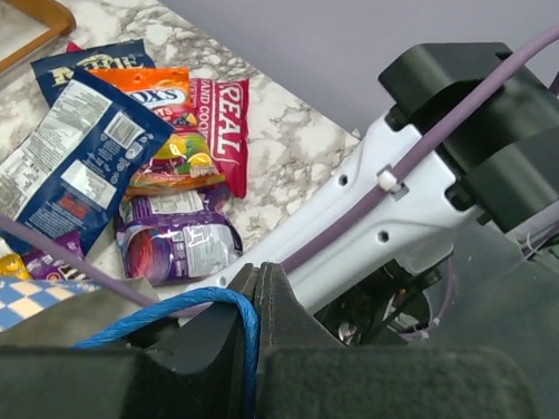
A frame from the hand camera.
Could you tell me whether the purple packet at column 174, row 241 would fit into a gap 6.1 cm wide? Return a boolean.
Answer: False
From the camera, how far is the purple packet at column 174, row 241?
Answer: Roughly 478 mm
